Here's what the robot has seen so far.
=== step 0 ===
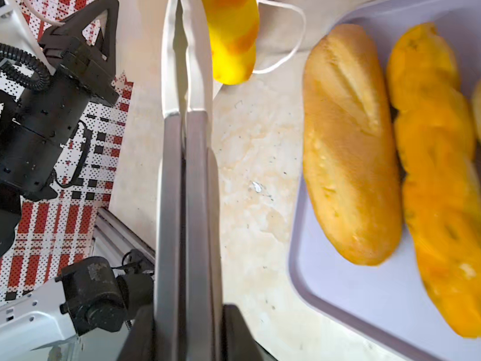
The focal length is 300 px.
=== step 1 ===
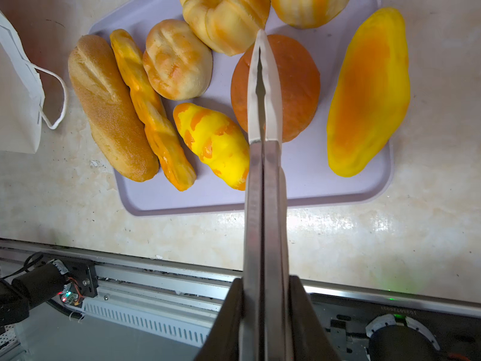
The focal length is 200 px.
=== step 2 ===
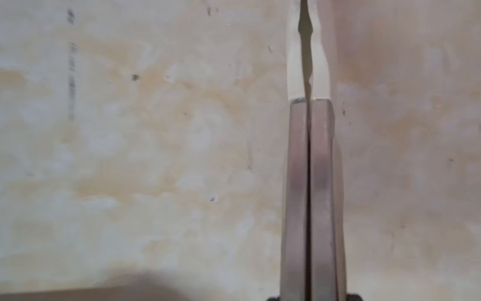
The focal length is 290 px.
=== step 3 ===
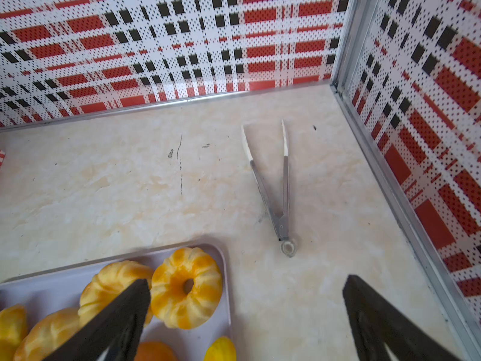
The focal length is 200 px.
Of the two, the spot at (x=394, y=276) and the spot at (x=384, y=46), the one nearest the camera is the spot at (x=394, y=276).
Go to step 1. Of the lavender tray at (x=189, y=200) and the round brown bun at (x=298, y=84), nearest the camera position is the round brown bun.
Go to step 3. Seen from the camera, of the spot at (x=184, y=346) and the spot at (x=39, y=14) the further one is the spot at (x=39, y=14).
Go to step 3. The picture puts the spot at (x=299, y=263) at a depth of 28.7 centimetres.
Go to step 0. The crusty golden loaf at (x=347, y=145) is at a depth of 25.2 centimetres.
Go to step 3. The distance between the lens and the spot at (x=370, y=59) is 41.2 centimetres.
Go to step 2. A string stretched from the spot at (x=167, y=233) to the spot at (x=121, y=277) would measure 3.1 centimetres.
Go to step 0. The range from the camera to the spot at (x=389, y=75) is 26.2 centimetres.
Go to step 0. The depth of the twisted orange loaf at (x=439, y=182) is 22.5 centimetres.
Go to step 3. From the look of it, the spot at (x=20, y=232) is 37.2 centimetres from the camera.
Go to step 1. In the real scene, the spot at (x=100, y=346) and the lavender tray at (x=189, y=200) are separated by 40.8 centimetres, point to point.
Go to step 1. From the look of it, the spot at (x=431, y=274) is 18.7 centimetres from the camera.
